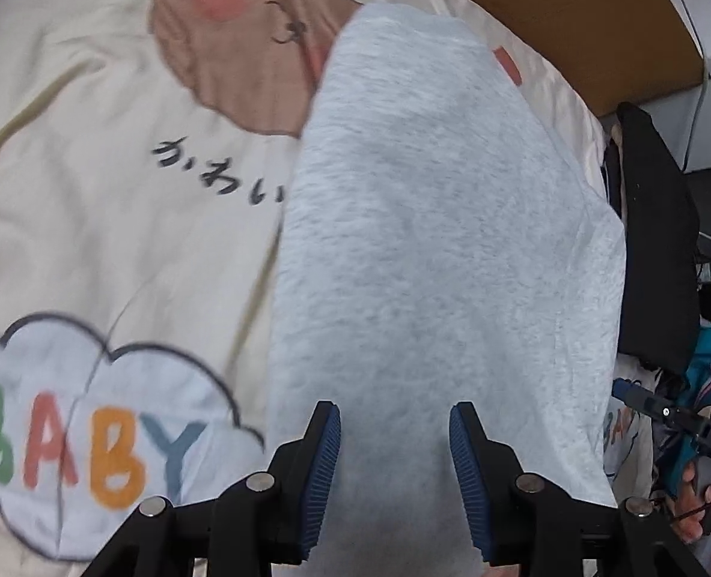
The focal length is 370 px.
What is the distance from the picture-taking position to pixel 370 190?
0.513ft

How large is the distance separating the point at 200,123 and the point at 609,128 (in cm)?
49.7

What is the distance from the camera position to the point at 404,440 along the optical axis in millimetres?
142

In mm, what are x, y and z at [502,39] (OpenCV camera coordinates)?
(137, -256, 290)

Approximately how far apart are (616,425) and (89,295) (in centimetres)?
48.3

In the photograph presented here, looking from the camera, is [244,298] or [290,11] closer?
[244,298]

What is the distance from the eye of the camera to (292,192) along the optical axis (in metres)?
0.149

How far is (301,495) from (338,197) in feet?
0.373

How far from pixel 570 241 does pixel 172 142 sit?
0.256 meters

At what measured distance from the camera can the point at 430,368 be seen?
0.504 ft

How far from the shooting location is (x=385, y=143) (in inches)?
6.53

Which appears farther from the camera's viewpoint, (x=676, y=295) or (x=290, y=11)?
(x=676, y=295)

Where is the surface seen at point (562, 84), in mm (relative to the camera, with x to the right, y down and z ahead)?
(229, -243, 332)

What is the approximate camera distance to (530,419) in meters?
0.189

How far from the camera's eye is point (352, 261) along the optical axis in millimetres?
146

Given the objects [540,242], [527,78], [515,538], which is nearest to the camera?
[515,538]

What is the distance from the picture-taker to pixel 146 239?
0.133m
